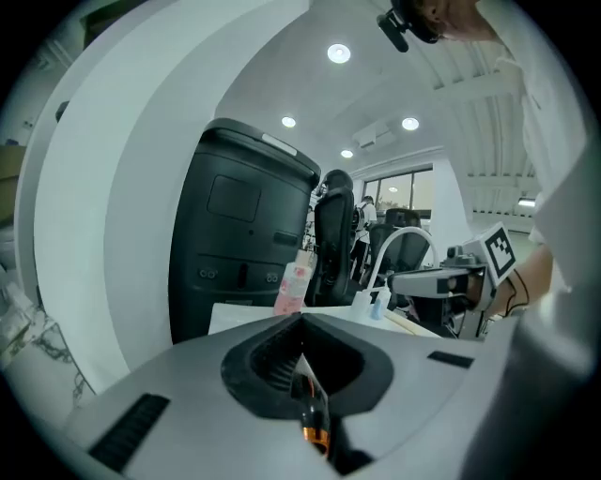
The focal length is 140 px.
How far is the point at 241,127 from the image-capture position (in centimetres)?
34.0

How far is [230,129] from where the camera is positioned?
1.082 ft

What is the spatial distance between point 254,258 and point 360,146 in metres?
5.911

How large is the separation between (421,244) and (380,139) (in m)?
5.345

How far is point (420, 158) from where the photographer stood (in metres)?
3.772

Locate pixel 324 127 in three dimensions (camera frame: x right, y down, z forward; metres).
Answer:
(0.900, -4.227, 4.356)

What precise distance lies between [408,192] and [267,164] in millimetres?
5996

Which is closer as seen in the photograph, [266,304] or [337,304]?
[266,304]

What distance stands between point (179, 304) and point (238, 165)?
507 millimetres

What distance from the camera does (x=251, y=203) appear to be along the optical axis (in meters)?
0.453

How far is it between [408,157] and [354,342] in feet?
21.508

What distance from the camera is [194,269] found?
386 mm

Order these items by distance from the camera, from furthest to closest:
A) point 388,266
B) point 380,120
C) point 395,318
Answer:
point 380,120, point 388,266, point 395,318

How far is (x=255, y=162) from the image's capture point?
438mm

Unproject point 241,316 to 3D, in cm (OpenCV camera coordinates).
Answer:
(-15.1, 19.3, 32.6)

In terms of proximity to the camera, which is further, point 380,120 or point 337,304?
point 380,120

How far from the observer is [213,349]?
5.1cm

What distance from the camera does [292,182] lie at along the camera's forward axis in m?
0.534

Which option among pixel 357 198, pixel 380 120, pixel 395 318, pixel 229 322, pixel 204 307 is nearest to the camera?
pixel 229 322

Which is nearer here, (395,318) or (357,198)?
(395,318)

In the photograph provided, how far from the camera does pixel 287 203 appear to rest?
0.538 metres

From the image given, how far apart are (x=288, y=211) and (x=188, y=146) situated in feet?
1.269

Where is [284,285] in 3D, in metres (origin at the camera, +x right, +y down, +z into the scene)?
(-0.037, 0.100, 0.315)
